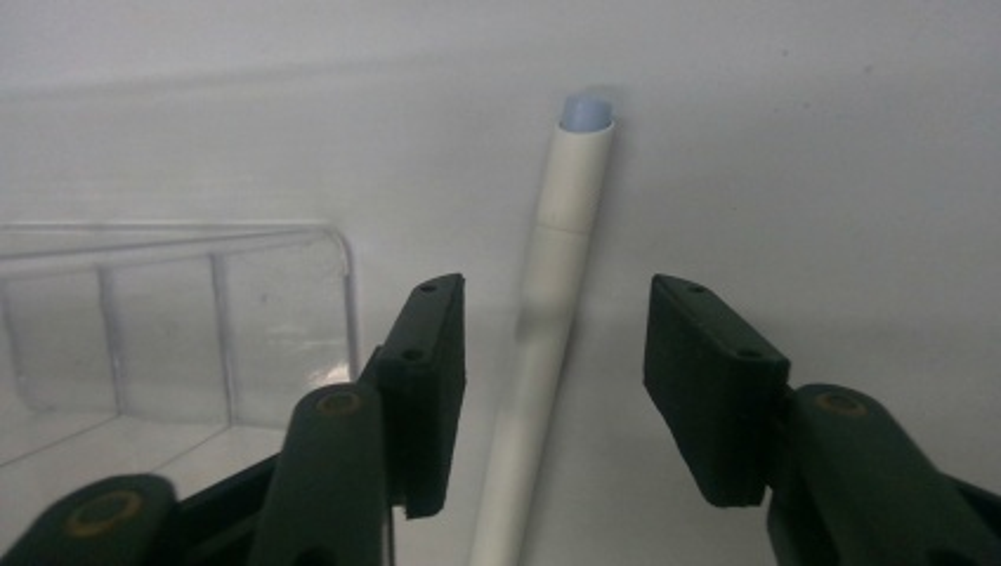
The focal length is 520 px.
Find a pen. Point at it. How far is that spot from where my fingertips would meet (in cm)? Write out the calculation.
Where the fingertips would meet: pixel (540, 312), depth ~ 11.2 cm
Pen: pixel (548, 319), depth ~ 11.8 cm
Forward = object depth - fingertip depth = 11.8 - 11.2 = 0.6 cm
Right of the fingertips ~ 0.2 cm
Down from the fingertips ~ 0.2 cm
Total distance = sqrt(forward**2 + right**2 + down**2) = sqrt(0.6**2 + 0.2**2 + 0.2**2) = 0.7 cm
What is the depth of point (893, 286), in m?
0.109
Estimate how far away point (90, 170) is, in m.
0.156
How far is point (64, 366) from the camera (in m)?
0.171
